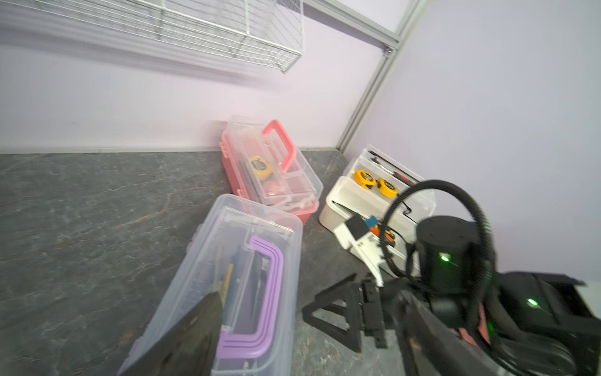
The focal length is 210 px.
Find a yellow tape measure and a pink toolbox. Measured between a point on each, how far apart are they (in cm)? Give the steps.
Yellow tape measure: pixel (364, 178), depth ≈ 59.6 cm
Pink toolbox: pixel (272, 176), depth ≈ 41.5 cm
Difference across the image ≈ 23.3 cm
Depth difference = 59.6 - 41.5 = 18.1 cm
Straight-line distance = √(difference across the image² + depth difference²) = √(23.3² + 18.1²) = 29.5 cm
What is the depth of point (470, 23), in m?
0.569
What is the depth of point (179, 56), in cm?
44.5
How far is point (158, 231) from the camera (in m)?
0.378
